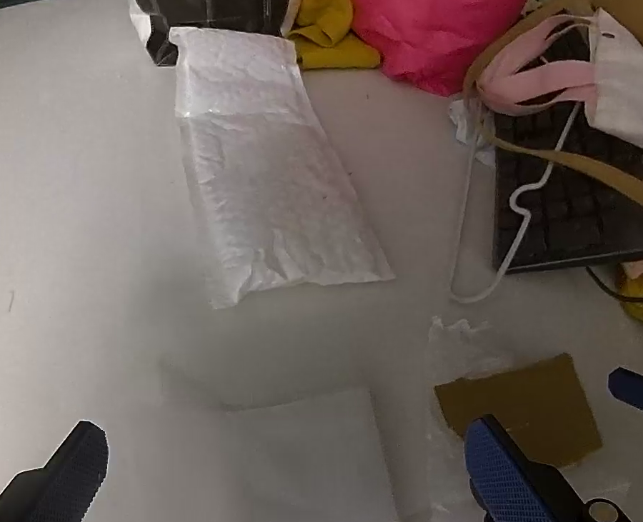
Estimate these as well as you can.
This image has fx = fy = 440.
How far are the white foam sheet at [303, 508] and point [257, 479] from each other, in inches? 1.1 inches
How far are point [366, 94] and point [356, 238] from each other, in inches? 8.0 inches
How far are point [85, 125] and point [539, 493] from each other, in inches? 16.1 inches
